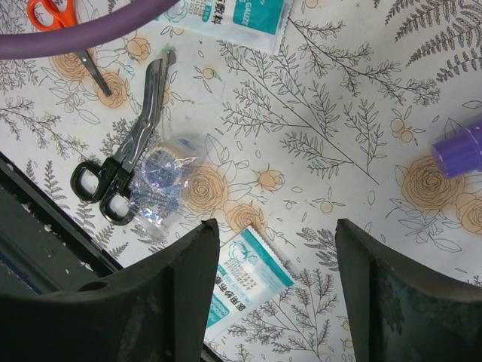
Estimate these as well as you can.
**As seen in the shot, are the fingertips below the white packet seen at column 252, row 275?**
no

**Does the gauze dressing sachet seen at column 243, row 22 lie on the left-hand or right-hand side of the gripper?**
left

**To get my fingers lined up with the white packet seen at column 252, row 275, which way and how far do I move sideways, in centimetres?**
2.0 cm to the left

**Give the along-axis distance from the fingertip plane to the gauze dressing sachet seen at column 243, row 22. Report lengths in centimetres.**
around 14.9 cm

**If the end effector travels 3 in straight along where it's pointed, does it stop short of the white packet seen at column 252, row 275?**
no

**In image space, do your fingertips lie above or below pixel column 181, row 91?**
below

